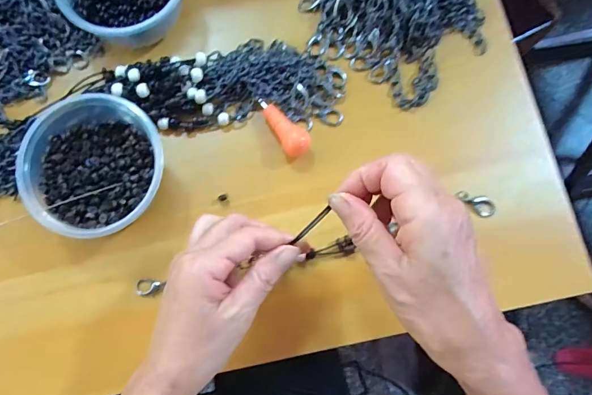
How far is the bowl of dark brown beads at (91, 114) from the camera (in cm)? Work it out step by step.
Endpoints: (15, 165), (164, 165)
Real span ≈ 12.2 cm
Span in pixels = 164 − 15 = 149 px
Focal length ≈ 380 px
Depth = focal length × real span / span in pixels = 380 × 12.2 / 149 = 31.1 cm
